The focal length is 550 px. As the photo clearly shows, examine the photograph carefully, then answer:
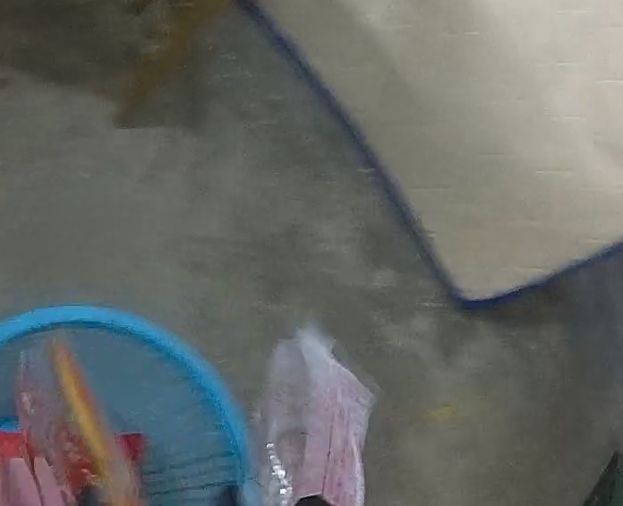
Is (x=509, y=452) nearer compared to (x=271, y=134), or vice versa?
(x=271, y=134)

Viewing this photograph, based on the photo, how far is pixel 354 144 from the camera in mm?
1150

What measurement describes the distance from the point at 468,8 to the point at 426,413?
2.416ft

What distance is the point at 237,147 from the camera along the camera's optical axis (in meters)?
0.880

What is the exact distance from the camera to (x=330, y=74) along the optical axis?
3.702ft

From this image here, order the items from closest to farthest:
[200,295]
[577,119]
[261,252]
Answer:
[200,295] → [261,252] → [577,119]

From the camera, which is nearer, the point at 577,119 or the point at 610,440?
the point at 577,119

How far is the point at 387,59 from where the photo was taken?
3.474 feet

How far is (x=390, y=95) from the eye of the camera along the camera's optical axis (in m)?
1.082

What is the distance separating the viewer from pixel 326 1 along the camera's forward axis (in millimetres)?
1066

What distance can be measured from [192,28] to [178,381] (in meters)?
0.421

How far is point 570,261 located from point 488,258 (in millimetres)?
176

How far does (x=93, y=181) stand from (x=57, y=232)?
97 mm

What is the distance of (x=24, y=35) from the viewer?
2.284ft

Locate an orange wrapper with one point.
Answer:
(123,489)

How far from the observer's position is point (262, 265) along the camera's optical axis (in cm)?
79.6

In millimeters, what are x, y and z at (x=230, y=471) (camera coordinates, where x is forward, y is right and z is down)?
(364, -54, 153)

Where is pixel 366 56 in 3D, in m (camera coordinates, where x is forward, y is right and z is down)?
(1.076, 0.130, -0.397)
